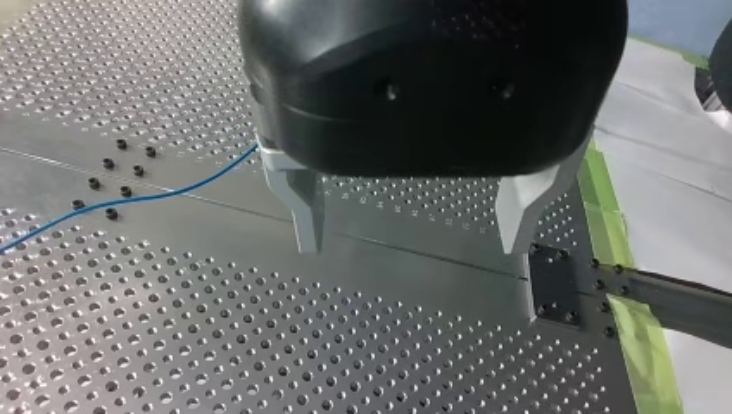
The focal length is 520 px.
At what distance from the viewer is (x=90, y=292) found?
1.423ft

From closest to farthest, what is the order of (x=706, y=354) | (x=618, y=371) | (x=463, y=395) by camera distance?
(x=463, y=395) → (x=618, y=371) → (x=706, y=354)

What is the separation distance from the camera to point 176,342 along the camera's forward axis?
0.423 metres

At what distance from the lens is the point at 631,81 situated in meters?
0.932

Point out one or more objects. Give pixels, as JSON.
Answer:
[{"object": "blue cable", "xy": [130, 199]}]

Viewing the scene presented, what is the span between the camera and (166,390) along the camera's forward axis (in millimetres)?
397

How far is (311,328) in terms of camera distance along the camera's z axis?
45.9cm

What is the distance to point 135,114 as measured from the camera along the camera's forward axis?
579 millimetres

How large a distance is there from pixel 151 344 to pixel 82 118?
11.14 inches

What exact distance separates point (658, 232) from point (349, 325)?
43.5 cm

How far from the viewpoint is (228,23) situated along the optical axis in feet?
2.432

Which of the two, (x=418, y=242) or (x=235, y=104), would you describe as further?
(x=235, y=104)

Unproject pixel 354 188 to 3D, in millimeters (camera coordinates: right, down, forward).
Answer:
(-19, -39, 585)

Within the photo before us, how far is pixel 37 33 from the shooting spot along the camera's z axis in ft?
2.067

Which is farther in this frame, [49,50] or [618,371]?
[49,50]

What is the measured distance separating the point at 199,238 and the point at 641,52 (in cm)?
92.6

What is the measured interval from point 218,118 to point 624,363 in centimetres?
50.4

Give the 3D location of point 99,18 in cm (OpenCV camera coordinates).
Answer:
(-35.1, -26.5, 67.8)
